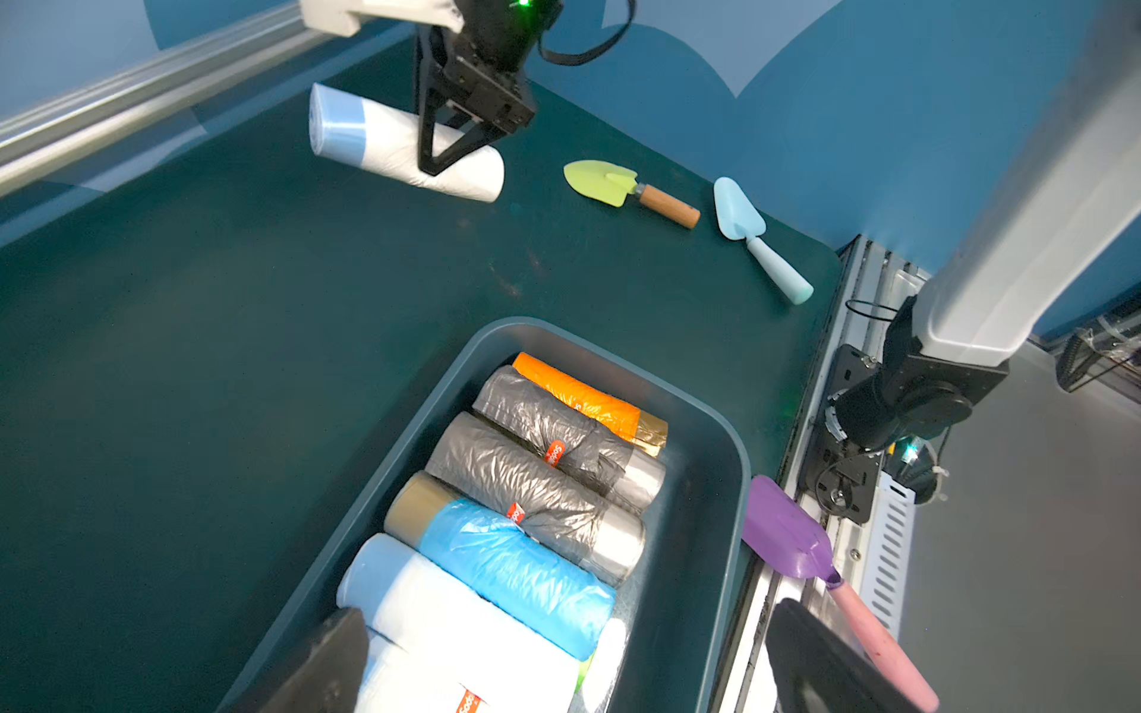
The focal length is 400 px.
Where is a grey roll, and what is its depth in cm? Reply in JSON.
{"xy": [604, 461], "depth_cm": 29.0}
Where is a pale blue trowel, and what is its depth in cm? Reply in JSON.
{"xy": [738, 218], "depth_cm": 54.6}
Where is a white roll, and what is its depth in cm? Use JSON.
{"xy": [422, 607], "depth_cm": 23.1}
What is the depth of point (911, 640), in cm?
35.6
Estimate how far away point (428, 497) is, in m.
0.258
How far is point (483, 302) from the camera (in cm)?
42.7
